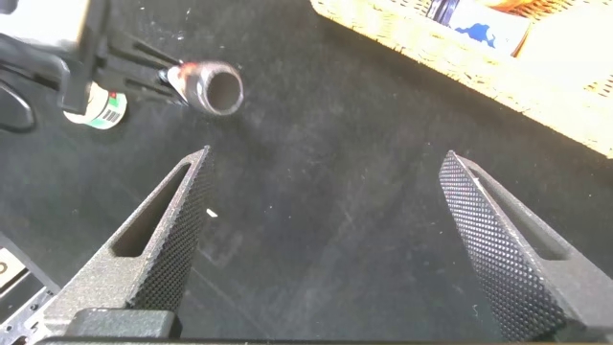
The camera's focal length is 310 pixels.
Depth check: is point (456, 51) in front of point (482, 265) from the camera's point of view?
no
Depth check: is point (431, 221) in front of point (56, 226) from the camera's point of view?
yes
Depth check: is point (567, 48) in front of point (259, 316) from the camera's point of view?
yes
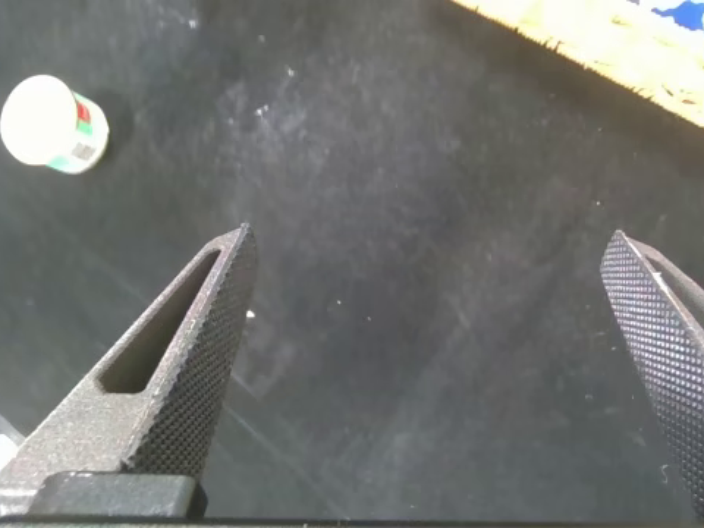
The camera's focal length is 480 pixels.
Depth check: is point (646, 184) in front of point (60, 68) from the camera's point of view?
yes
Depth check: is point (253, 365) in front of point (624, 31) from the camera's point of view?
no
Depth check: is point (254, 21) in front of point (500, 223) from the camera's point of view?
no
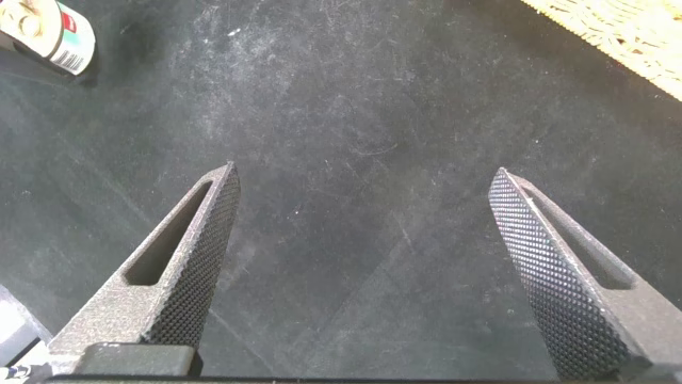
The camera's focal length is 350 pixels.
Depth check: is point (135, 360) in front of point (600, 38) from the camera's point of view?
yes
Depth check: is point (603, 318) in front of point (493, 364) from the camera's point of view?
yes
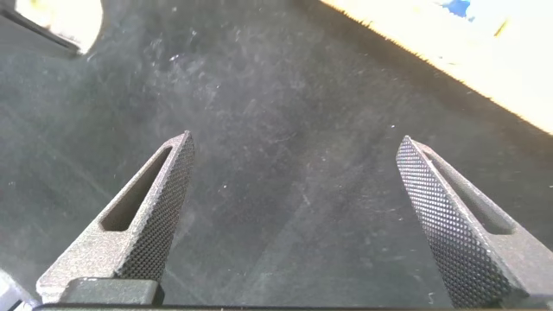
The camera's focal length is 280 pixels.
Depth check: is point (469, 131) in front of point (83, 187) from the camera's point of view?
yes
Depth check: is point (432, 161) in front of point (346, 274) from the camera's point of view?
yes
